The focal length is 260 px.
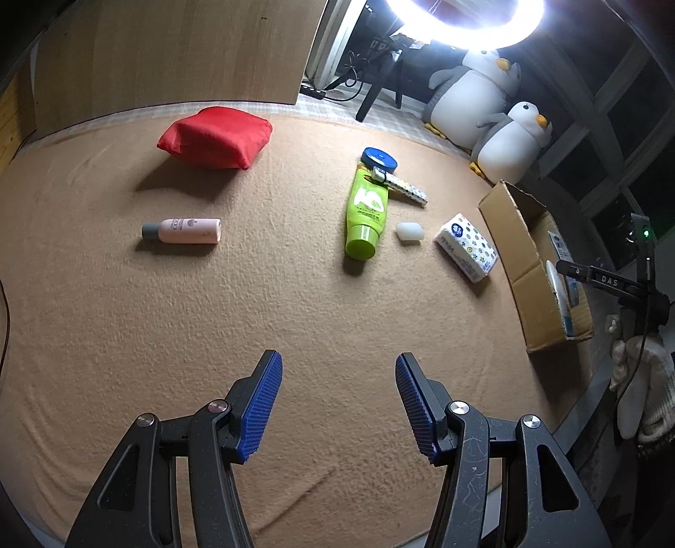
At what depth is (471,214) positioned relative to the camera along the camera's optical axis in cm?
35.6

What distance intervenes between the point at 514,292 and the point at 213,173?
1.329ft

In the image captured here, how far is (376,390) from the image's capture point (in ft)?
0.631

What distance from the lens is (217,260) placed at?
19.8cm

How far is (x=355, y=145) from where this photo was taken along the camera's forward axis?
0.336m

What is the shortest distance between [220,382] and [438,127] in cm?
60.5

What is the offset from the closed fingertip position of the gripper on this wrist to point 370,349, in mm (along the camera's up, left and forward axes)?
(-16, -26, 76)

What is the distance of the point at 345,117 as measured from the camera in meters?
0.378

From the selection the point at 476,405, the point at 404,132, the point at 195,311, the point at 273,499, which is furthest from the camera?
the point at 404,132

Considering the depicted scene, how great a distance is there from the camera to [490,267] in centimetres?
26.7

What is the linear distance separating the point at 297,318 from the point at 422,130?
0.494m

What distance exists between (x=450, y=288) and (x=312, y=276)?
0.504ft

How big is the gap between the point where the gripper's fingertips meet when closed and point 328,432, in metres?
0.079

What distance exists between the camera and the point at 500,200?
0.322 m

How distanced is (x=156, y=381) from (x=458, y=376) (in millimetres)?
258

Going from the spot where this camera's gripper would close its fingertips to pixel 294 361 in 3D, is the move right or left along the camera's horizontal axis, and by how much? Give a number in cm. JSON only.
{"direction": "left", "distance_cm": 3.2}

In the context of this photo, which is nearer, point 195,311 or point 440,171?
point 195,311

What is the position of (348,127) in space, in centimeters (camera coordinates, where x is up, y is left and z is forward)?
(25.3, -1.6, 35.7)

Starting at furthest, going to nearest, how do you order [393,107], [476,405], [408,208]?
[393,107] > [408,208] > [476,405]

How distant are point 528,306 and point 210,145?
1.350ft

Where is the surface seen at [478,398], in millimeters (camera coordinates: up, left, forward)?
(-112, -140, 217)

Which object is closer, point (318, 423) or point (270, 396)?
point (270, 396)

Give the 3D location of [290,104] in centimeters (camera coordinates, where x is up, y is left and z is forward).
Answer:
(30.7, 8.0, 35.2)

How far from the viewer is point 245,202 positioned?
23.2cm

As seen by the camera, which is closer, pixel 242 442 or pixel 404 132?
pixel 242 442

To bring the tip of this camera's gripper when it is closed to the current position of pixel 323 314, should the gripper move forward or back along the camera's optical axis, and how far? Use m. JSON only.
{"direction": "forward", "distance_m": 0.077}

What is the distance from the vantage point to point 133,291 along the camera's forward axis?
0.528ft
